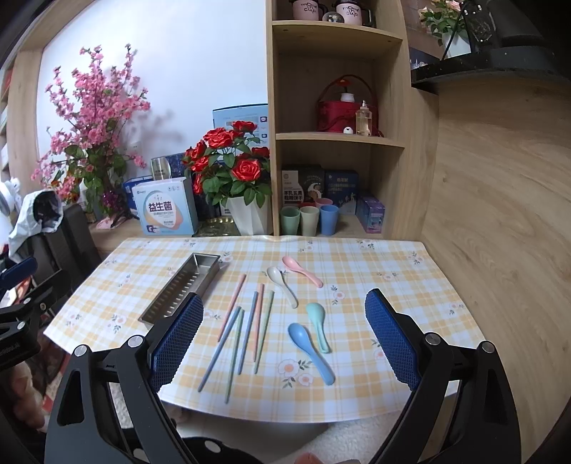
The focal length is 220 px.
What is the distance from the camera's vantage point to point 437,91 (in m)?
0.455

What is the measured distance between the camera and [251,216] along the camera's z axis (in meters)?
0.731

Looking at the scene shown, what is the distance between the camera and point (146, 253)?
69.6 centimetres

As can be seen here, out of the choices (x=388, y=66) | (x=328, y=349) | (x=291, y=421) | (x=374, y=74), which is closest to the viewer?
(x=291, y=421)

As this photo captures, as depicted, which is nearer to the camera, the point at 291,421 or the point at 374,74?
the point at 291,421

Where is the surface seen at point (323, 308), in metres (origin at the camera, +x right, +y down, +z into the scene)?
(0.095, 0.161, 0.472)

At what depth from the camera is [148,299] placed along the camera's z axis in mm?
496

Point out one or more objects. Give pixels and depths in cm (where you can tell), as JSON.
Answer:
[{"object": "pink spoon", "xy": [302, 270], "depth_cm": 58.5}, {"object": "white spoon", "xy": [282, 286], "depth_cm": 55.1}, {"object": "green spoon", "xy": [318, 323], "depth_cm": 43.1}, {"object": "blue spoon", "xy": [311, 352], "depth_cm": 36.4}, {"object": "wooden wall", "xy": [500, 214]}]

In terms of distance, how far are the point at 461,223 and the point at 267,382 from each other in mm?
622

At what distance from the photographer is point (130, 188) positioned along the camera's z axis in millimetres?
982

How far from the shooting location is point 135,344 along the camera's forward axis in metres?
0.063

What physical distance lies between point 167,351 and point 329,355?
1.229ft

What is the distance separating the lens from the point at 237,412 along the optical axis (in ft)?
0.886

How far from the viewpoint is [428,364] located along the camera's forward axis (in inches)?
2.17

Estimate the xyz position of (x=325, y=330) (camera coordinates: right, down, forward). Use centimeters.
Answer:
(9.2, 19.3, 42.4)

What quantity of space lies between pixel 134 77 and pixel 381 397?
5.118 feet

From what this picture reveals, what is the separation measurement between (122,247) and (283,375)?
0.803 meters

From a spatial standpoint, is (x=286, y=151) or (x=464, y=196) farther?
(x=286, y=151)
